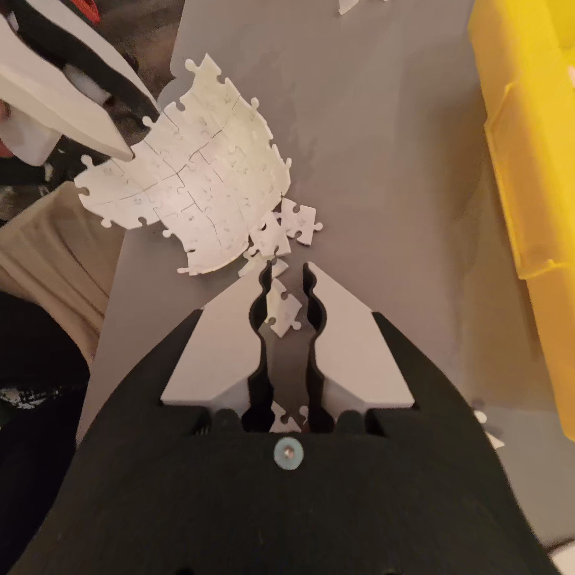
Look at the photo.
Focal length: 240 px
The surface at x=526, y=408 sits 11.7 cm from the camera.
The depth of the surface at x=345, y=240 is 16.1 cm.
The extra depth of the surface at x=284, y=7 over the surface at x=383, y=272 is 8.0 cm.
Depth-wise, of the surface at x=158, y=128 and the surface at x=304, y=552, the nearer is the surface at x=304, y=552.
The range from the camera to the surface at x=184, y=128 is 17.0 cm.
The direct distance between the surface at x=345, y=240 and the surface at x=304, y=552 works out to 14.8 cm.
